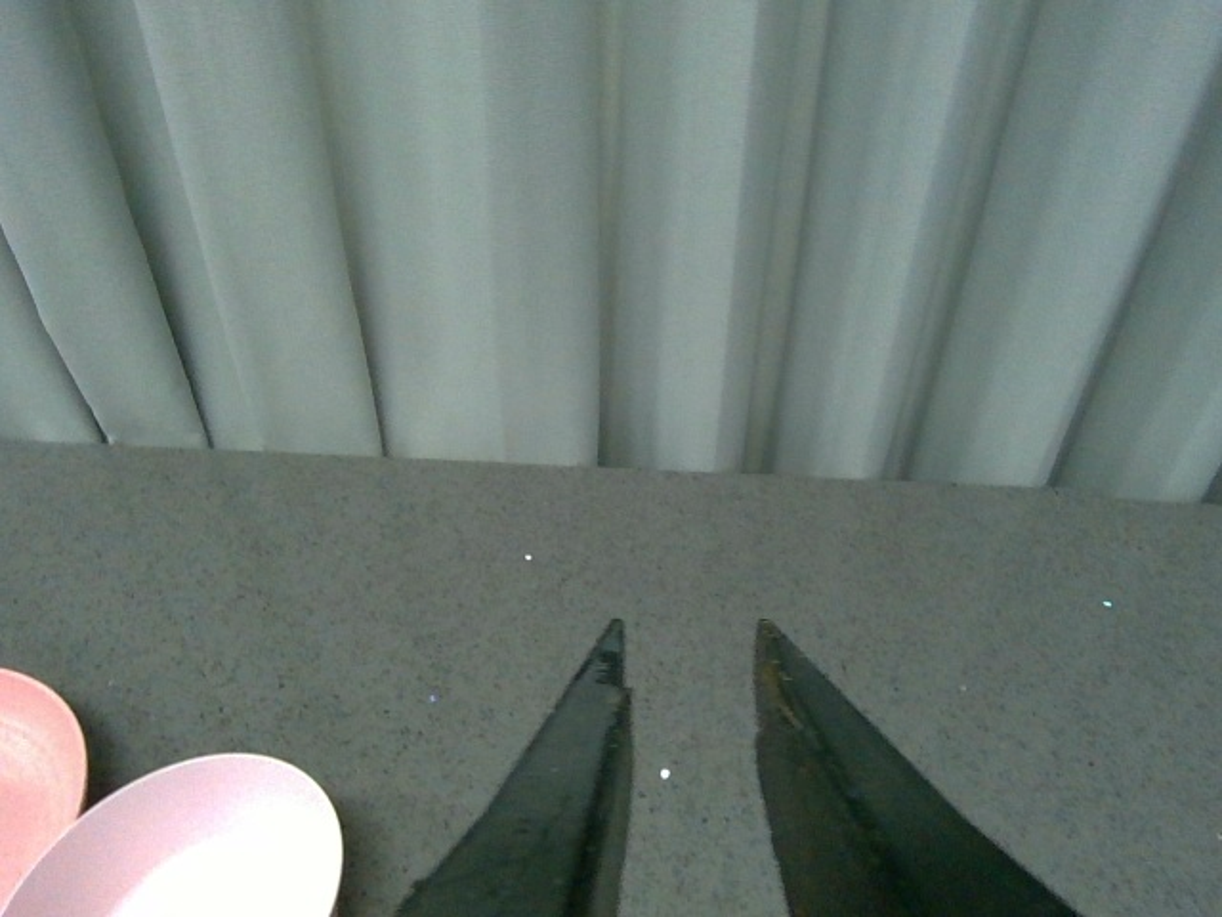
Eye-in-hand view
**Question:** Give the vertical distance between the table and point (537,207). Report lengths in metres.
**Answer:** 0.204 metres

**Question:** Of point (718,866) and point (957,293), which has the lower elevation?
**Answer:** point (718,866)

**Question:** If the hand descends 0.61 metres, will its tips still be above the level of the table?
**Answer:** nope

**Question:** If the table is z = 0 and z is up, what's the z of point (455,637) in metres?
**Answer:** 0.000 metres

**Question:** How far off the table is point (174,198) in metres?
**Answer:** 0.206 metres

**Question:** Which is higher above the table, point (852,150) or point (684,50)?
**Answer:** point (684,50)

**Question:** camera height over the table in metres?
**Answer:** 0.338 metres

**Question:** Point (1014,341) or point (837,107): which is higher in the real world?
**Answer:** point (837,107)

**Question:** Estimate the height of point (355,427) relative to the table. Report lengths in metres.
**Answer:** 0.032 metres

